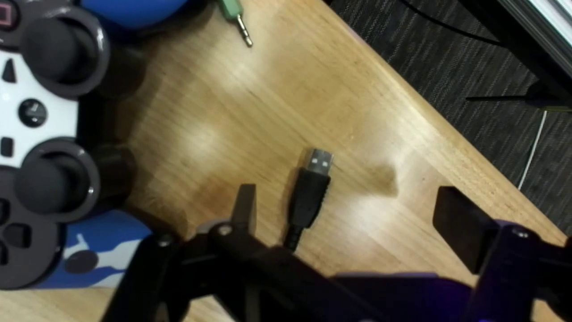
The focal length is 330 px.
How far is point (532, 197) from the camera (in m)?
1.331
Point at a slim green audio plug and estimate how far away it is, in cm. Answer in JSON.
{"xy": [232, 13], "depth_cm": 15.6}
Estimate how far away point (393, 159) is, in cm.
18.3
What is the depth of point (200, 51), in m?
0.163
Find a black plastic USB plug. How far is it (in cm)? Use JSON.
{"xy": [311, 192], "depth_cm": 17.0}
